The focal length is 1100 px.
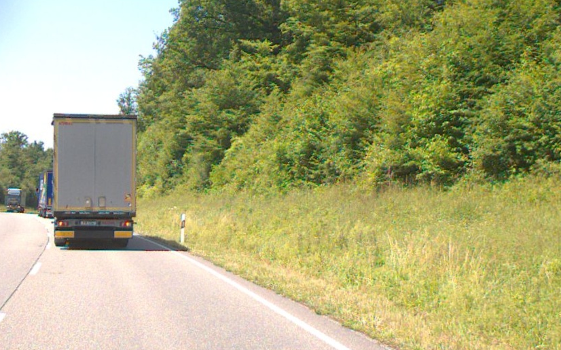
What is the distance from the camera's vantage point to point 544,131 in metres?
28.4

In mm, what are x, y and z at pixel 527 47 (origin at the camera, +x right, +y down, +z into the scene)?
(6758, -3360, 31415)

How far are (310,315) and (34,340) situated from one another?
447cm

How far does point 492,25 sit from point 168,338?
21787mm

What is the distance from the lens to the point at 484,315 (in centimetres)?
1456

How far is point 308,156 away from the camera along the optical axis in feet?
161

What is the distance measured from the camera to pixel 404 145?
32.6 m

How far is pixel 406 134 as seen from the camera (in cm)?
3477

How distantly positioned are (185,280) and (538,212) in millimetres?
7687

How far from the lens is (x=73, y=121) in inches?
1259

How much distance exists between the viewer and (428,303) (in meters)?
17.0

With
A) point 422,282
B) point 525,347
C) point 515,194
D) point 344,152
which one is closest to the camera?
point 525,347

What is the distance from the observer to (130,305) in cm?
1592

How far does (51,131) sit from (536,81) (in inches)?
534

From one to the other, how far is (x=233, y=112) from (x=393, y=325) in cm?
6285

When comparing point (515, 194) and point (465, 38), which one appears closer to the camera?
point (515, 194)

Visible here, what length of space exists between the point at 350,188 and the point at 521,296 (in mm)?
24661

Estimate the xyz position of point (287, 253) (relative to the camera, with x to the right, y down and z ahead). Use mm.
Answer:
(165, 1930, 28587)

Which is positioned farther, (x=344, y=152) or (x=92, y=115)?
(x=344, y=152)

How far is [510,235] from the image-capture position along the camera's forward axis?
22.2 meters

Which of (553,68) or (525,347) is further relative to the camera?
(553,68)

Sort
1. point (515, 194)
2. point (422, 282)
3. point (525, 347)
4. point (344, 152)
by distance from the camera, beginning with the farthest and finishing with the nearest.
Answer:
point (344, 152) > point (515, 194) > point (422, 282) > point (525, 347)

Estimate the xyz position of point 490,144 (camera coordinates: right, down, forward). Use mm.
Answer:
(5359, -754, 29217)
